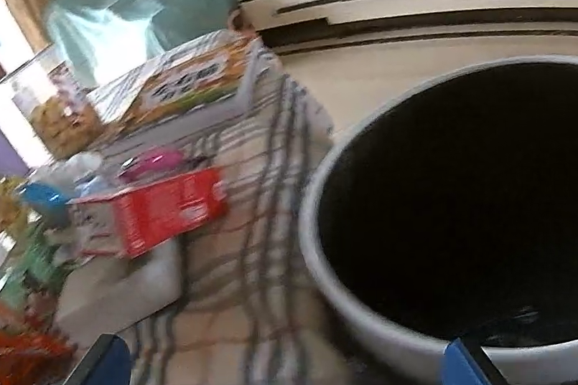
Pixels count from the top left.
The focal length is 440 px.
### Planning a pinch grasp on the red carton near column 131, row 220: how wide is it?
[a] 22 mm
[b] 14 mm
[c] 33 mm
c

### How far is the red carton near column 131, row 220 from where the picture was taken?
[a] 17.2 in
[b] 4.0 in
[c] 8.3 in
c

